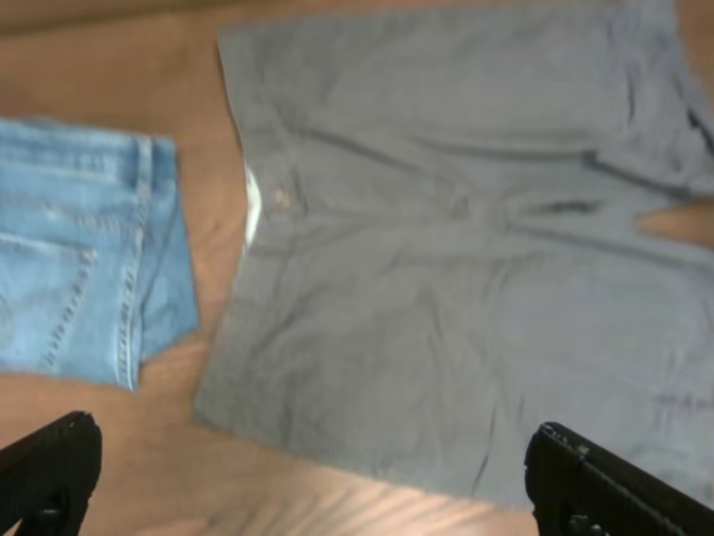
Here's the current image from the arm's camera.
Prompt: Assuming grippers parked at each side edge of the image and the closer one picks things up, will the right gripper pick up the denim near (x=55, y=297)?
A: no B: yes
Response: A: no

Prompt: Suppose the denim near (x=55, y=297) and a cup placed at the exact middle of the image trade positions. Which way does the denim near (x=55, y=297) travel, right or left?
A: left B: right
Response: B: right

